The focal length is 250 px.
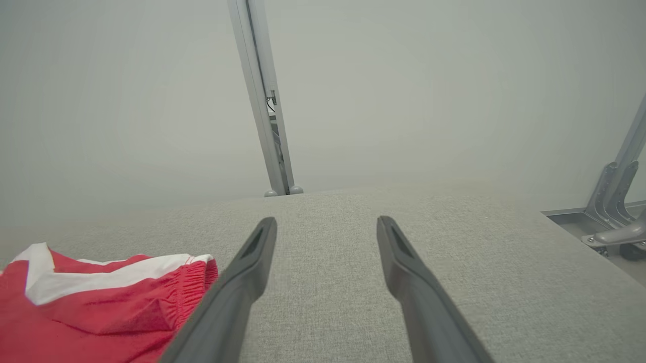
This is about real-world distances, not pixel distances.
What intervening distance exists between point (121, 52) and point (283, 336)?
2.291 feet

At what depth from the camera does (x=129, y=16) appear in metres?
0.507

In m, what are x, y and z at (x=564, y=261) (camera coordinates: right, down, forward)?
(0.246, 0.061, 0.241)

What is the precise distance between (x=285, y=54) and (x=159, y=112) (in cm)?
34.1

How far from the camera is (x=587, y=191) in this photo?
2.446ft

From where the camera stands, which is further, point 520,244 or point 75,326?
point 520,244

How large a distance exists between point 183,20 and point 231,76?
139 millimetres

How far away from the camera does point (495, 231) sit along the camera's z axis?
0.289 m

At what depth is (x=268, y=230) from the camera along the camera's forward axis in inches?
3.73

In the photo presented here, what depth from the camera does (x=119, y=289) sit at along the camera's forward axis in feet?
0.626

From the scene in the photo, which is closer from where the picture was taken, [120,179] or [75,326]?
[75,326]

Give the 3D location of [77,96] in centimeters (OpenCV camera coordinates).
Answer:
(-59.0, -25.5, 57.9)

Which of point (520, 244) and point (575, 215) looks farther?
point (575, 215)

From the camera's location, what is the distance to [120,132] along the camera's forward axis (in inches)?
24.69

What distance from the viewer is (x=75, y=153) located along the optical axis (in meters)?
0.647

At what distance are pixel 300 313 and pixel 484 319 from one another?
5.83 inches

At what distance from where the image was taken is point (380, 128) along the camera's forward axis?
0.649m

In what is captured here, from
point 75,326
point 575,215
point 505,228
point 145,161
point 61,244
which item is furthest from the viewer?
point 575,215

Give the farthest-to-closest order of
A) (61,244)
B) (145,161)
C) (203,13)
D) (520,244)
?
(145,161)
(203,13)
(61,244)
(520,244)

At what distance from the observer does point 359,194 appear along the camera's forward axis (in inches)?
15.71

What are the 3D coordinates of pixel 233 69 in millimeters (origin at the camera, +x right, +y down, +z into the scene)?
(-202, -304, 567)

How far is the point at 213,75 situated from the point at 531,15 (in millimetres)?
728

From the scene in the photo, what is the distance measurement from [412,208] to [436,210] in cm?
3.2
